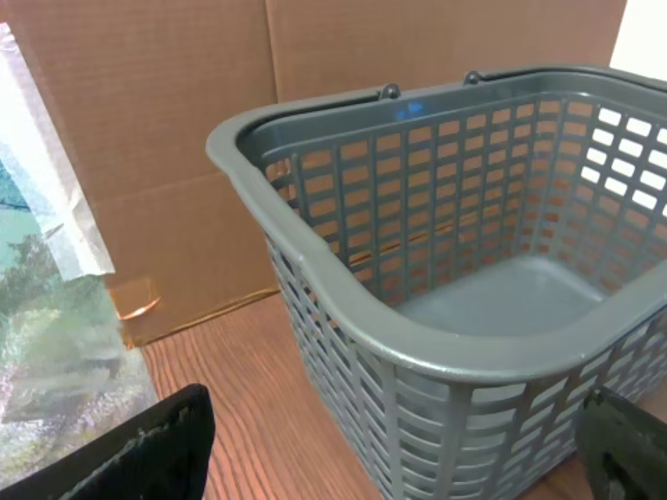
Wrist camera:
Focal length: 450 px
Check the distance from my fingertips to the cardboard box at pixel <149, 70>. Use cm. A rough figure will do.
approx 40 cm
